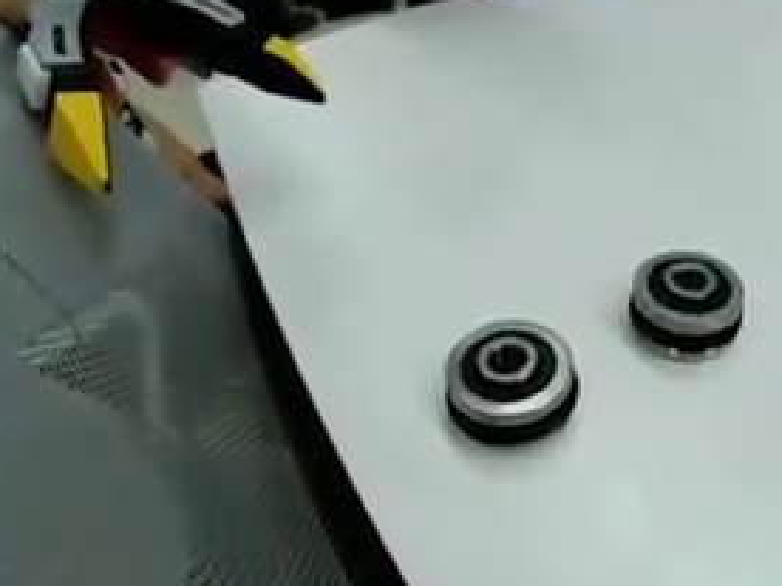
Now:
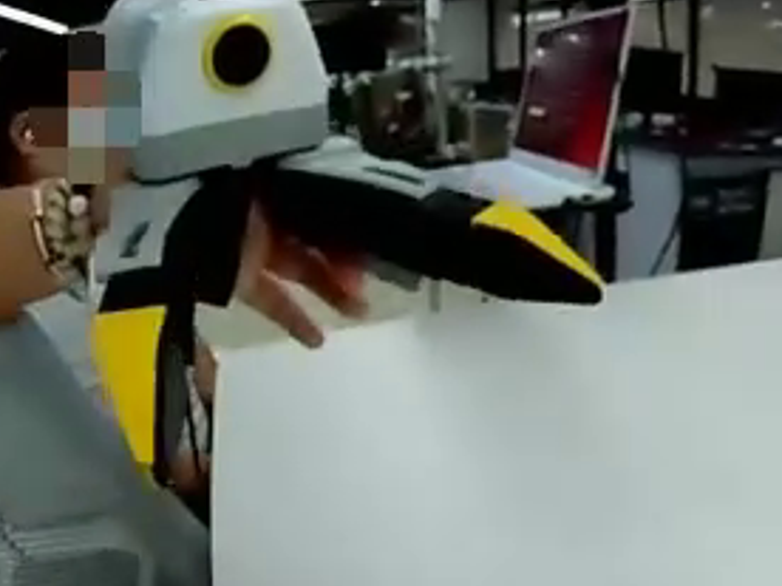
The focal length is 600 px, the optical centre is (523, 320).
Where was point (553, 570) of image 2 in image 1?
[590, 145]
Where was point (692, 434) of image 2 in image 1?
[686, 59]
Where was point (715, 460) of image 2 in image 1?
[714, 73]
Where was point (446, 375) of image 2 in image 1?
[433, 47]
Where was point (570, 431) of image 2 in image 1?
[570, 62]
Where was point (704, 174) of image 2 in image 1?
out of view
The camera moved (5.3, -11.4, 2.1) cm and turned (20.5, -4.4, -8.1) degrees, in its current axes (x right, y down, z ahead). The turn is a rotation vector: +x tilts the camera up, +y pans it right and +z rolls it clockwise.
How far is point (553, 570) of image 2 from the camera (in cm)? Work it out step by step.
In image 1: (590, 145)
Lens distortion: too large to triangulate
Depth by eye: about 32.3 cm
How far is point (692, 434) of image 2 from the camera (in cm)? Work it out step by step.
In image 1: (686, 59)
Lens distortion: too large to triangulate
Depth by eye: about 45.1 cm
